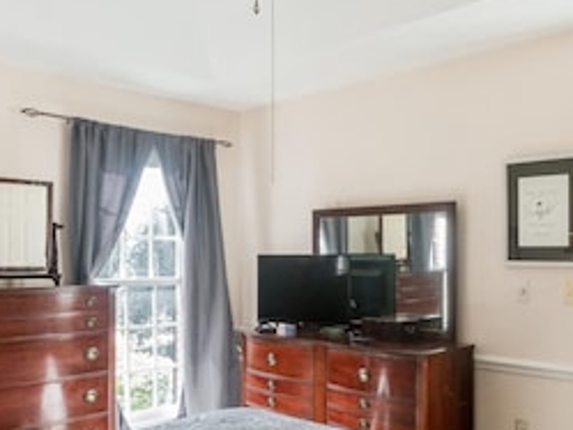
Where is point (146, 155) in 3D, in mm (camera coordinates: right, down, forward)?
(-928, -399, 4622)

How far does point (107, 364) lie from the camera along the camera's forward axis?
3.90m

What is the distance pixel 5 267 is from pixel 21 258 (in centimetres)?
10

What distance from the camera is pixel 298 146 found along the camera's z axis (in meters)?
4.72

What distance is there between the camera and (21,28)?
3.64 m

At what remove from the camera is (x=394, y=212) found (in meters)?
3.91

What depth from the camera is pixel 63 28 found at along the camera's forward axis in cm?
371

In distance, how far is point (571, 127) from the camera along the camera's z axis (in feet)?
10.3

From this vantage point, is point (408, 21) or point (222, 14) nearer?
point (408, 21)

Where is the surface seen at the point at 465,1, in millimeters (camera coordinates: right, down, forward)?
(827, -964, 2864)

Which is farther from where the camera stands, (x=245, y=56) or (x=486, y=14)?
(x=245, y=56)

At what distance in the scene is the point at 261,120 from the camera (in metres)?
5.05

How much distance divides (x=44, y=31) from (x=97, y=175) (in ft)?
3.28

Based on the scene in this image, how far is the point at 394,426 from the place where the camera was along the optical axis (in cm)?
331

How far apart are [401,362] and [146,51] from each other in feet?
7.73

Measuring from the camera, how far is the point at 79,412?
379cm

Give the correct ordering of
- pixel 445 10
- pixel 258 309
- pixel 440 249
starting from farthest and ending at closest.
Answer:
pixel 258 309, pixel 440 249, pixel 445 10

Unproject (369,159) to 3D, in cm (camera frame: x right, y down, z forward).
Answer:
(57, -36, 419)

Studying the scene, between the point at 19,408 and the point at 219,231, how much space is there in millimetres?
1855

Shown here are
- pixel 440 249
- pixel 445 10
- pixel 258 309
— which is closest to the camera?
pixel 445 10

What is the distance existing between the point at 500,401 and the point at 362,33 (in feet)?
6.95

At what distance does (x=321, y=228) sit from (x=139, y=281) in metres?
1.36

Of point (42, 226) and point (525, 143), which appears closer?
point (525, 143)
